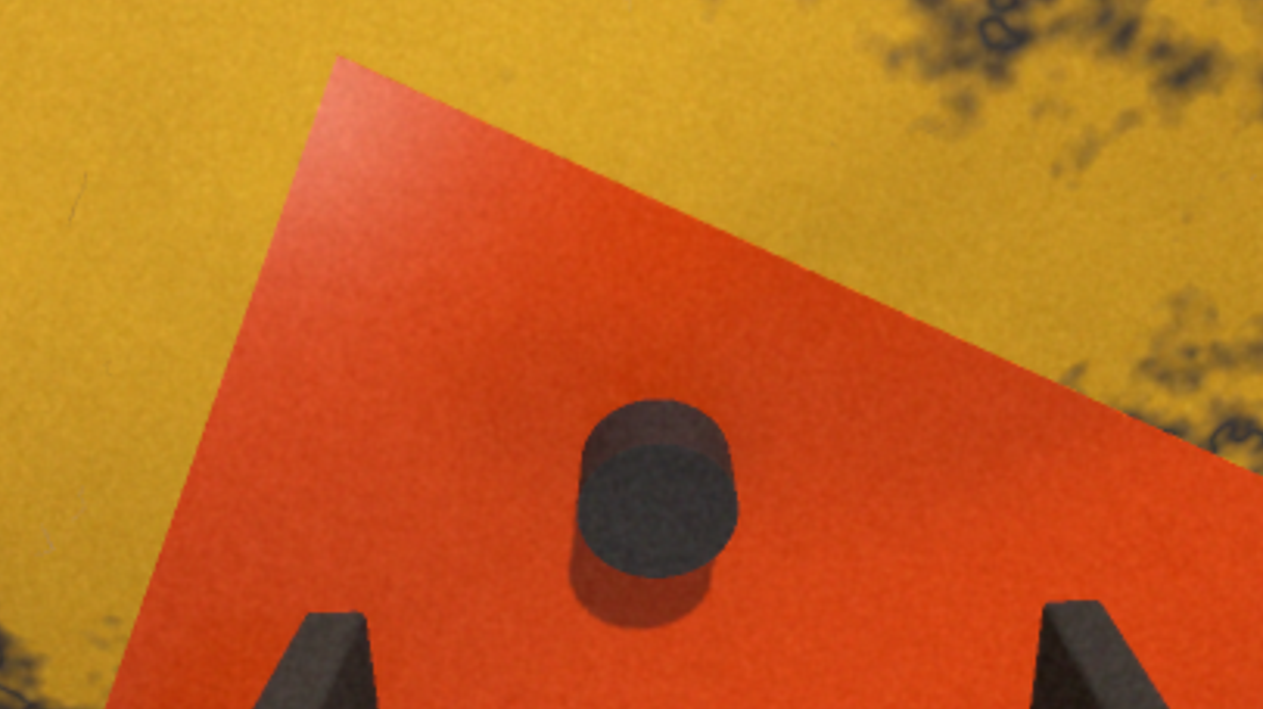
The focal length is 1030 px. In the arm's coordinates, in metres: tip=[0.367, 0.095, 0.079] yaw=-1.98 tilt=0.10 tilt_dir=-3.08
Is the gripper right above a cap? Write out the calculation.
Cap: pixel (657, 489)
Where the gripper would land: (692, 515)
Error right in the picture ≈ -0.005 m
Error up in the picture ≈ 0.004 m
Picture right, in the arm's axes = (cos(yaw), sin(yaw)) = (cos(-1.98), sin(-1.98)) = (-0.398, -0.917)
Picture up, in the arm's axes = (-sin(yaw), cos(yaw)) = (0.917, -0.398)
Move = error right × picture right + error up × picture up = -0.005 × (-0.398, -0.917) + 0.004 × (0.917, -0.398) = (0.006, 0.003) m
Target = tip + move = (0.367, 0.095) + (0.006, 0.003) = (0.373, 0.098) m
Distance to move = √(0.006² + 0.003²) = 0.007 m
Lined up (within 0.02 m)? 0.007 < 0.02, so yes
